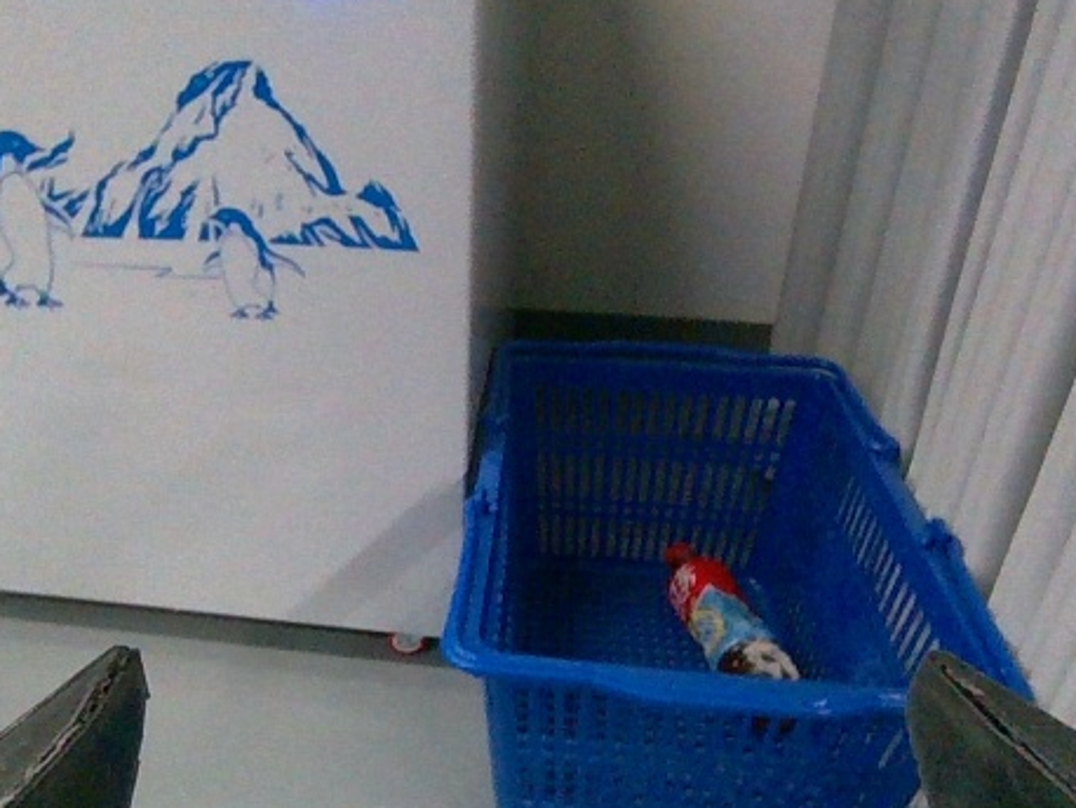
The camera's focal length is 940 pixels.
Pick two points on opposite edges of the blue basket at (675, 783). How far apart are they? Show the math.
Real size ≈ 32.8 cm
Opposite edges: (455, 593), (1009, 650)
Size in pixels = sqrt((1009 - 455)^2 + (650 - 593)^2) = 557 px
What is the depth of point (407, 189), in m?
0.631
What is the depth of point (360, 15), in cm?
58.1
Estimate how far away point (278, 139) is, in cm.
62.2
